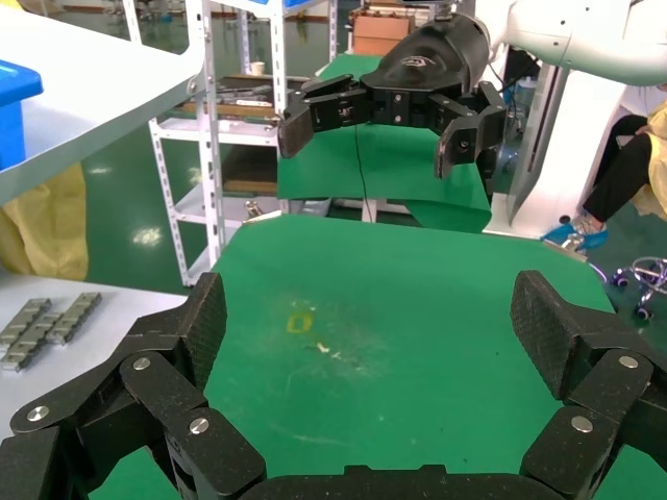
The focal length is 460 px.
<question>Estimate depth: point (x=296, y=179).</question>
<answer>Roughly 1.42 metres</answer>
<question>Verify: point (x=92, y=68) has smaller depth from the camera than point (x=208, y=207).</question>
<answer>Yes</answer>
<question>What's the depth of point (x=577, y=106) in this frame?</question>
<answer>Roughly 1.71 metres</answer>
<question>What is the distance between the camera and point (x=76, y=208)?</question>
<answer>Roughly 0.85 metres</answer>
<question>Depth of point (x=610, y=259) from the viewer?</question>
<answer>Roughly 2.28 metres</answer>
